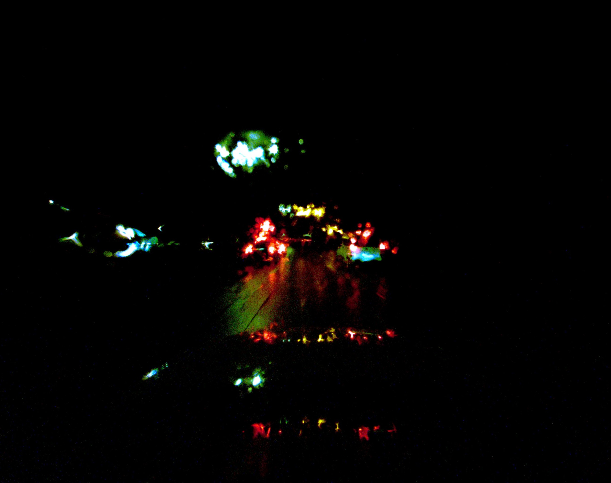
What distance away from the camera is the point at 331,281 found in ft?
27.1

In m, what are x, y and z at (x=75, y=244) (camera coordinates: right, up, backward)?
(-51.99, -0.93, -50.66)

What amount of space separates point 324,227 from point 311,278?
63138mm

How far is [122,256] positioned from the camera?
65.5 ft

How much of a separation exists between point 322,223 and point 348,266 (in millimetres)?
59568

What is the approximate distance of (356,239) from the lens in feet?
36.4

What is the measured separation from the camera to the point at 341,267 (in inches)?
435

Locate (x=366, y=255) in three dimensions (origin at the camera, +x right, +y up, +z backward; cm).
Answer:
(272, -74, -1101)

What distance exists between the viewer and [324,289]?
717 cm

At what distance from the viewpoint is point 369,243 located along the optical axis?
11.1 meters

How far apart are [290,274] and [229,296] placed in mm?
4177

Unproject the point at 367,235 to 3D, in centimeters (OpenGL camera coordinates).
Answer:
(280, 20, -1111)

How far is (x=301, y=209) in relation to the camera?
39160 millimetres

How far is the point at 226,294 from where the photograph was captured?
6710 mm

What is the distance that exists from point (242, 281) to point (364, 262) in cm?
572

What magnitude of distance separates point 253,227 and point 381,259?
70.6 feet

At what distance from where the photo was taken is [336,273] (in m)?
10.6
